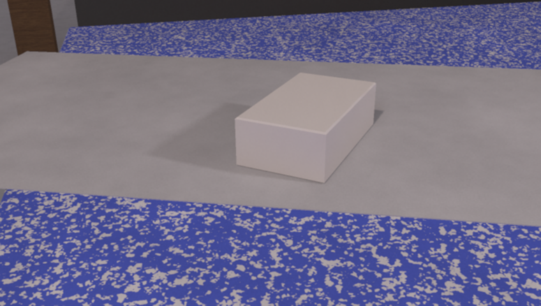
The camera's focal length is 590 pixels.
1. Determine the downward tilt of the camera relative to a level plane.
25°
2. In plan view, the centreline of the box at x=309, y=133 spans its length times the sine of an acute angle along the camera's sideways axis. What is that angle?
26°
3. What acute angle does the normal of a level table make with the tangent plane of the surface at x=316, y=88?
90°
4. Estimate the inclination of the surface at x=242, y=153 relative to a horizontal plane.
90°
